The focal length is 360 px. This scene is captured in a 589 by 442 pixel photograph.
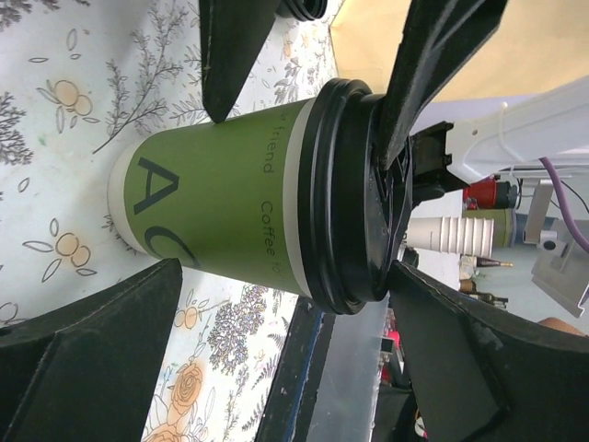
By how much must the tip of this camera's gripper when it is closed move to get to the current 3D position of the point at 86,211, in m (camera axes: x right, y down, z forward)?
(-0.085, -0.024, 0.004)

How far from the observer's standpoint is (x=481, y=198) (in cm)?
299.3

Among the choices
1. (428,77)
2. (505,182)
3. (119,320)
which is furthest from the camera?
(505,182)

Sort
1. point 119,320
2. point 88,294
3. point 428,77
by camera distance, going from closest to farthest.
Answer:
point 119,320
point 428,77
point 88,294

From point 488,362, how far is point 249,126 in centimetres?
10.0

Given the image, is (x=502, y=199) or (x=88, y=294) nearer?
(x=88, y=294)

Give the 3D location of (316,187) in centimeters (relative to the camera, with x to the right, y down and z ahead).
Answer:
(0.8, -1.1, 10.6)

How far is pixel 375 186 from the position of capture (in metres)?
0.12

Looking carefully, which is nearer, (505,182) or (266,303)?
(266,303)

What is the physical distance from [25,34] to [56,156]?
43 mm

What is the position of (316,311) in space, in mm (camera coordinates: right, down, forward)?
(34, 102, 420)

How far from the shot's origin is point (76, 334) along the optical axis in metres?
0.08

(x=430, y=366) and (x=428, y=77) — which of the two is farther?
(x=428, y=77)

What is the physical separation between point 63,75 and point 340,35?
348 millimetres

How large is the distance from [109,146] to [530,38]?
1.347 feet

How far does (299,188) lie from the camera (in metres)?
0.11

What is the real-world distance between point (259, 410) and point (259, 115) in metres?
0.26

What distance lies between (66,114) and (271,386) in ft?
0.88

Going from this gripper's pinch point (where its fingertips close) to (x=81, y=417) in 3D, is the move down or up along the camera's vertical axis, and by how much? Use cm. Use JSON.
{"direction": "down", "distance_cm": 2.4}

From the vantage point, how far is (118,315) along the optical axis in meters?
0.09

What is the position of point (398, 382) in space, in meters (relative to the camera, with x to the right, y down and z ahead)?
(0.304, 0.434, 0.984)

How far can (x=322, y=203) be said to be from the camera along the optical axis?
10.5 cm

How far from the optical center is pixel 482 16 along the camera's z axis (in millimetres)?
136

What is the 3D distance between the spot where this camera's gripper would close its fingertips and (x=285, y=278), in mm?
27

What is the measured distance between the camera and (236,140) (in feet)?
0.42

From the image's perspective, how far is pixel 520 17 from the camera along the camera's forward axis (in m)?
0.35

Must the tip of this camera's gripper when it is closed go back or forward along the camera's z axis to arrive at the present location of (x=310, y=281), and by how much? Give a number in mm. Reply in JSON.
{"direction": "back", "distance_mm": 35}
